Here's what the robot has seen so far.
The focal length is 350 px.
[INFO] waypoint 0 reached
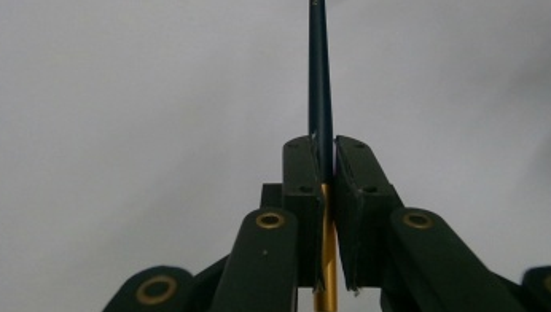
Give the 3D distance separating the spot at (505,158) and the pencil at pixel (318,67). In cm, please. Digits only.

14.7

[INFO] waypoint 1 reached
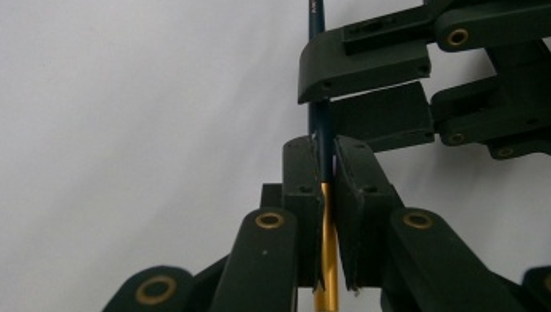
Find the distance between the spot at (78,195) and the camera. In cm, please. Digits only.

16.3

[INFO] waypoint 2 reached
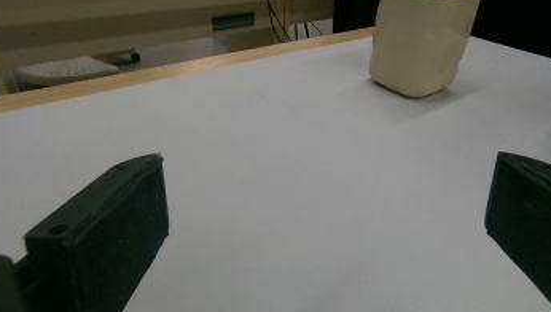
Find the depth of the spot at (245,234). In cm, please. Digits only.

21.2

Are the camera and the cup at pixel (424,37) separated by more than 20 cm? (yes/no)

Yes.

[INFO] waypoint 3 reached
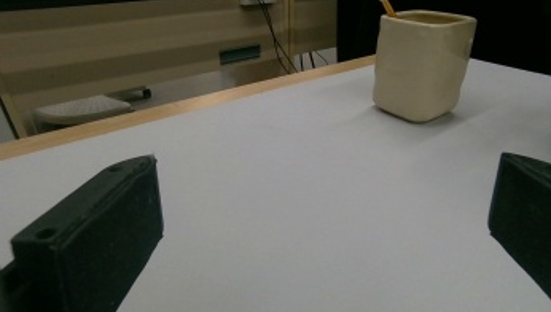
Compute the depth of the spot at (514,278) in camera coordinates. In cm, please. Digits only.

19.9

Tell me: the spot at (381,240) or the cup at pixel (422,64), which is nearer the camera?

spot at (381,240)

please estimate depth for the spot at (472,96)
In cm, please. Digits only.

44.5

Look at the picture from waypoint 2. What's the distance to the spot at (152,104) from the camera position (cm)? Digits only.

34.9

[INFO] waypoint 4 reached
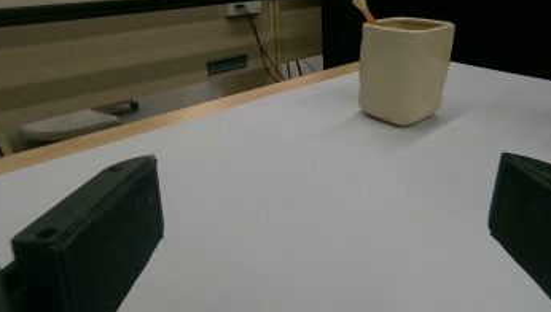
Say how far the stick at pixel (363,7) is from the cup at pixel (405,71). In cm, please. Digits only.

8.3

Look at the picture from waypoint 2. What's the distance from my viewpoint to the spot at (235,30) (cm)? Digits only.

154.5

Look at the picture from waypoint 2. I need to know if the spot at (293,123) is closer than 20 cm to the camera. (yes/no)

No.

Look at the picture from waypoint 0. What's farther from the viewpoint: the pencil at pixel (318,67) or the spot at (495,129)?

spot at (495,129)

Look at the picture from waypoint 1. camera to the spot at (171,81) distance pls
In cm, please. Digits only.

18.5

